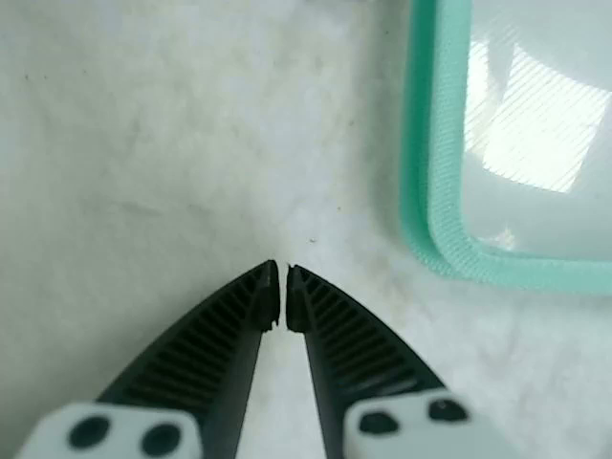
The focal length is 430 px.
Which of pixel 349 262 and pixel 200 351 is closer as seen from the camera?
pixel 200 351

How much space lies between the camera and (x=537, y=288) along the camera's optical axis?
14.7 cm

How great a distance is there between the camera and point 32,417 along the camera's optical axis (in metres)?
0.136

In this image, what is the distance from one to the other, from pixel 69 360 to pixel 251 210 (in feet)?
0.249

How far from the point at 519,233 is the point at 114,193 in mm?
142

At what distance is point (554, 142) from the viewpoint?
0.162 m

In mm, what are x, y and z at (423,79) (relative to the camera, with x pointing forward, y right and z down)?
(153, 38, -53)

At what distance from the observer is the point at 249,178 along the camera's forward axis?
0.492 ft

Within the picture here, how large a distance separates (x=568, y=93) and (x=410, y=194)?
7.5 cm

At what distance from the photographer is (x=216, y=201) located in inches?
5.83

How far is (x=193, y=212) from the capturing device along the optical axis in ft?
0.482

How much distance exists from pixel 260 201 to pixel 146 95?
0.053 m

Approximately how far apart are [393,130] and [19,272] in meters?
0.135

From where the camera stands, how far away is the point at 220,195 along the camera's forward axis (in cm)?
14.8

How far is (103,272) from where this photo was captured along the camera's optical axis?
14.3 centimetres

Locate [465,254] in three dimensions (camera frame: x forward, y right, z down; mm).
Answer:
(143, 50, 8)

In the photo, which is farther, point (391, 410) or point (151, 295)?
point (151, 295)

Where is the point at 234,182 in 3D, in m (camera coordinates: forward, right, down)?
(0.149, -0.028, -0.017)

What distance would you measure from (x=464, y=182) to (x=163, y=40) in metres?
0.117

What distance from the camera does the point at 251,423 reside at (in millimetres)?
142

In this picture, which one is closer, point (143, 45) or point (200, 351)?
point (200, 351)
